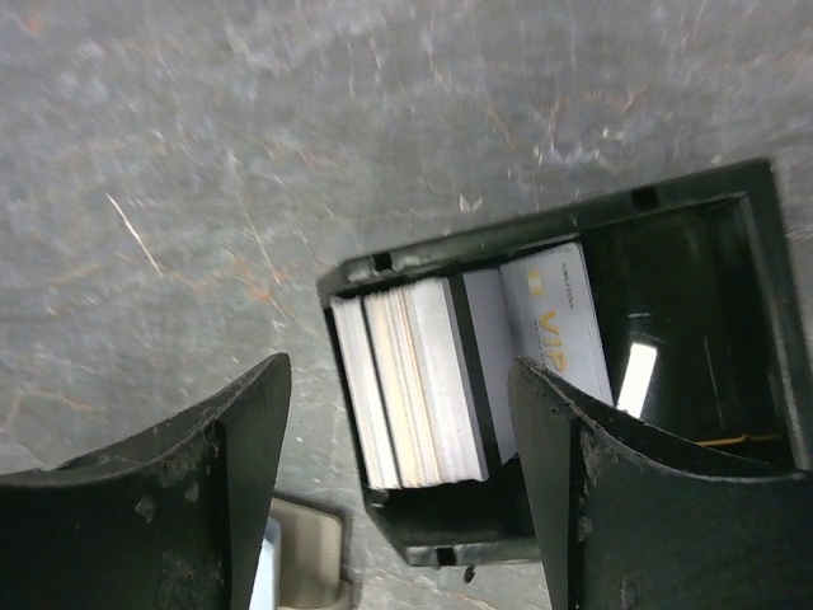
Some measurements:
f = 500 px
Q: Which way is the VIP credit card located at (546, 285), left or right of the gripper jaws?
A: Going by the photo, right.
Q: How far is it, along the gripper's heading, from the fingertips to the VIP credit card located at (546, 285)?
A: Estimated 0.057 metres.
